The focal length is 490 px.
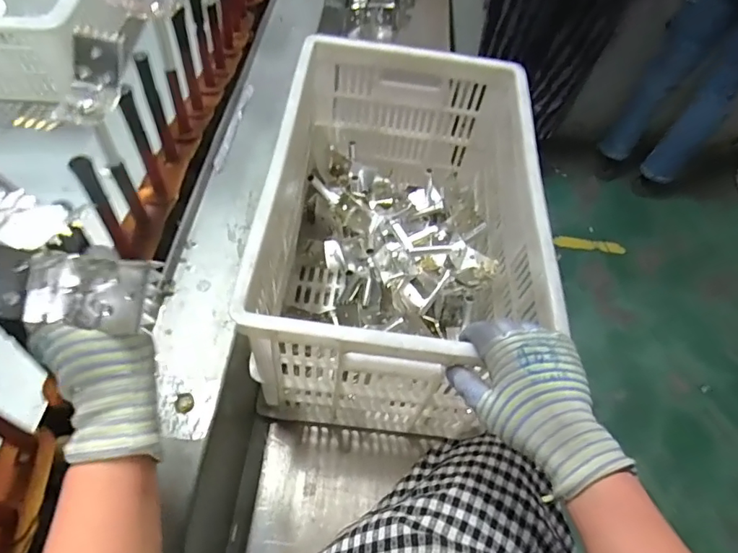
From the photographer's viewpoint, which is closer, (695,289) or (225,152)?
(225,152)

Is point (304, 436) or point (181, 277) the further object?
point (304, 436)

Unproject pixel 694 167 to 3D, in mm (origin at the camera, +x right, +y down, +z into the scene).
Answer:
(1169, -390, 1754)

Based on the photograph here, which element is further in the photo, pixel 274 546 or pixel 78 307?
pixel 274 546

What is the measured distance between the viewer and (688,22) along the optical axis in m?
1.27

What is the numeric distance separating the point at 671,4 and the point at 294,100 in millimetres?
1214

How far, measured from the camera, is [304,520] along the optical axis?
0.58m

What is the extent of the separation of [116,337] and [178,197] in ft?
1.04

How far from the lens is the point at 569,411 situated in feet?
1.24

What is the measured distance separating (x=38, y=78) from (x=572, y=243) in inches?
57.72

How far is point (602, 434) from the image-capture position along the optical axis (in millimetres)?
372

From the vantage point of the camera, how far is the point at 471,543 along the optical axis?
0.48 meters

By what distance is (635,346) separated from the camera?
1513 millimetres

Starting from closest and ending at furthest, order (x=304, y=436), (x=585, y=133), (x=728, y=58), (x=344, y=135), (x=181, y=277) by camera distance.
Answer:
(x=181, y=277) < (x=304, y=436) < (x=344, y=135) < (x=728, y=58) < (x=585, y=133)

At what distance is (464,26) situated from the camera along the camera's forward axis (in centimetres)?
148.6

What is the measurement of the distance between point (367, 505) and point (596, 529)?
12.52 inches

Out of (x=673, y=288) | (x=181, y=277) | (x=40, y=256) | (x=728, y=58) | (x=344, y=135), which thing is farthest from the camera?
(x=673, y=288)

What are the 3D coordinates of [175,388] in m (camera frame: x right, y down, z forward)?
(-0.191, 0.111, 0.482)

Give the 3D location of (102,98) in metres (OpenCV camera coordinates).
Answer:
(-0.238, -0.159, 0.436)

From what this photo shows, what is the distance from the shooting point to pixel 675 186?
181.8 cm

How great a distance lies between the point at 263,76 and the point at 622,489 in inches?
27.16

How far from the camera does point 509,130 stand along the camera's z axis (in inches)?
25.65

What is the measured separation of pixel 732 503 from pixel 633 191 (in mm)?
975
